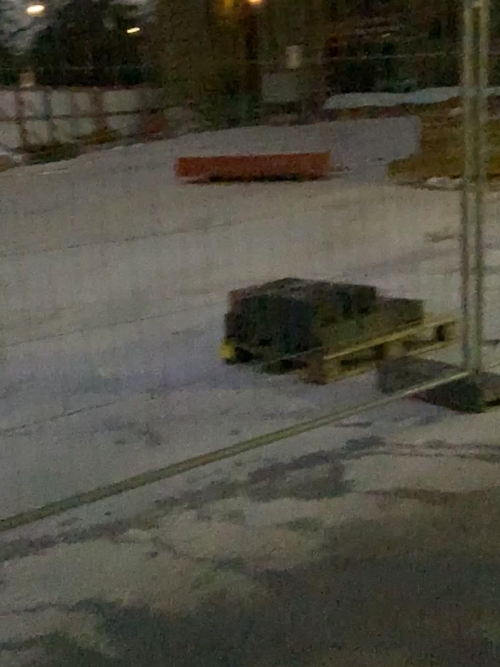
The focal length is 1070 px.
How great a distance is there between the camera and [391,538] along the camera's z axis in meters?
3.63

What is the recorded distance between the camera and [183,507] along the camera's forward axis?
12.9ft

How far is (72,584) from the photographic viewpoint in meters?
3.41

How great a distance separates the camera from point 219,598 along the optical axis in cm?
326

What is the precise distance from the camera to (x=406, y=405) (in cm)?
474

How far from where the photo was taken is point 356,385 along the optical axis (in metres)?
4.56
